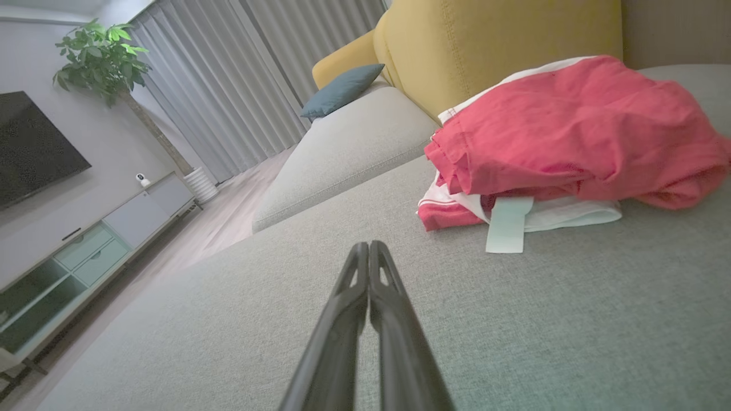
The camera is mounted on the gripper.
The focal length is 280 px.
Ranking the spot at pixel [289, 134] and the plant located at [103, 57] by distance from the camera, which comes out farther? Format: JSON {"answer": "spot at pixel [289, 134]"}
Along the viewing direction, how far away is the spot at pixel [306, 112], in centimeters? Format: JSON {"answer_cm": 188.7}
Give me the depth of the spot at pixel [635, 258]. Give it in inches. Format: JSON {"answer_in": 6.4}
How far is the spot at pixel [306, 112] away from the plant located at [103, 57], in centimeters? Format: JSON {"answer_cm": 231.8}
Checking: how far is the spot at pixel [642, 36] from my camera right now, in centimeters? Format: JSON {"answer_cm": 44.3}
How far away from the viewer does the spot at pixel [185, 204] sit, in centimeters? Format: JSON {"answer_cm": 290.0}
